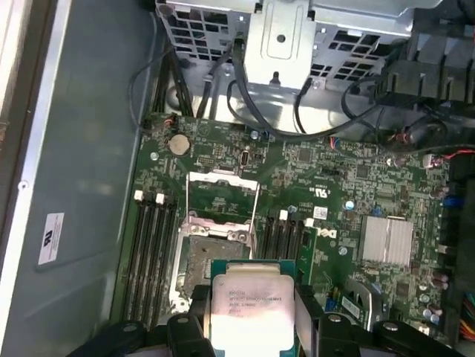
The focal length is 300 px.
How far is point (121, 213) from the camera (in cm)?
27.8
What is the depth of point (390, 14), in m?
0.214
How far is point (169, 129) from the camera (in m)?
0.292
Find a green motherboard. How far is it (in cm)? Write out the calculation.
Pixel: (312, 204)
Endpoints: (126, 216), (436, 250)
Size in pixels = √((436 − 126)² + (250 − 216)²) = 312 px
Physical size ≈ 30.0 cm
Distance from the camera = focal length × physical size / size in pixels = 300 × 30.0 / 312 = 28.8 cm
